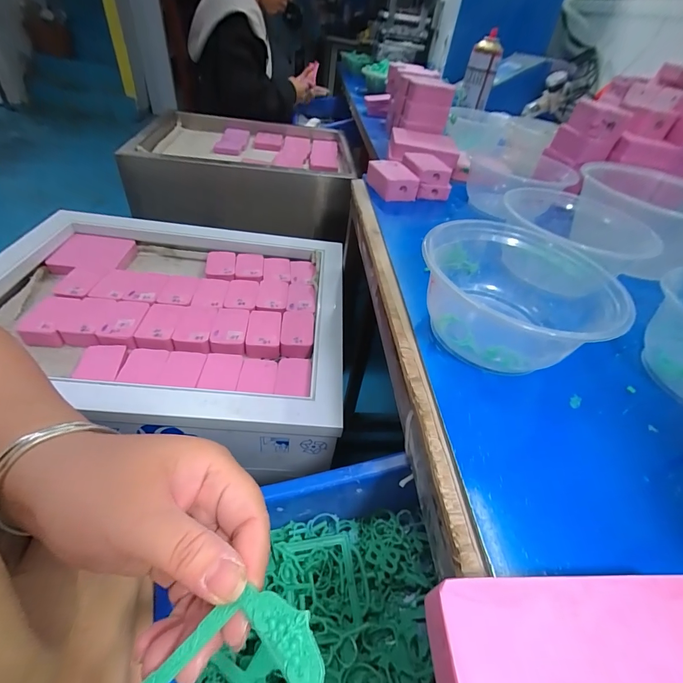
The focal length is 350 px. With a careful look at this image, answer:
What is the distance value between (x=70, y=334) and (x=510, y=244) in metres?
0.514

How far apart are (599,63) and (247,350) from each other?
3.838ft

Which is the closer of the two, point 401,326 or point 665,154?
point 401,326

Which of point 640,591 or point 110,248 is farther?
point 110,248

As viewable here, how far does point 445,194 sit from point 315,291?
9.46 inches

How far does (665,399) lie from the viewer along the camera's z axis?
24.8cm

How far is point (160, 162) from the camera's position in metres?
0.727

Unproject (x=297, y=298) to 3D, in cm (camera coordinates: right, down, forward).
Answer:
(-6.9, -6.7, 55.2)

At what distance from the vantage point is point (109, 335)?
44.9 cm

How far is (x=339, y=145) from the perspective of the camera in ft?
3.269

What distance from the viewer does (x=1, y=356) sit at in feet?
0.742

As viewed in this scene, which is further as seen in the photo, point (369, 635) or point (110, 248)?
point (110, 248)

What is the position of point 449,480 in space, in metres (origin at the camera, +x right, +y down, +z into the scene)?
(0.058, 0.074, 0.188)

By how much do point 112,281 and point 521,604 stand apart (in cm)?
59.2

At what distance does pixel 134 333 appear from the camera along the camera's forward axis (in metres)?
0.456

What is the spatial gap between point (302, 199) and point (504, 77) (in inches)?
24.59

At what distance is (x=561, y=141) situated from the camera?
19.20 inches

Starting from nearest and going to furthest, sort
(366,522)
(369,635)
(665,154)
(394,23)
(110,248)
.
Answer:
(369,635), (366,522), (665,154), (110,248), (394,23)

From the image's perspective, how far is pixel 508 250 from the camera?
0.291 m

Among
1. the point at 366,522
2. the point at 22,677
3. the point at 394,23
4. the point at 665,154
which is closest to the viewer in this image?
the point at 22,677

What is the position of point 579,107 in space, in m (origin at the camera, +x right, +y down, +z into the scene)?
(0.316, -0.310, 0.466)

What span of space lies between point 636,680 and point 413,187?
0.453 metres

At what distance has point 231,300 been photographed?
52.9cm
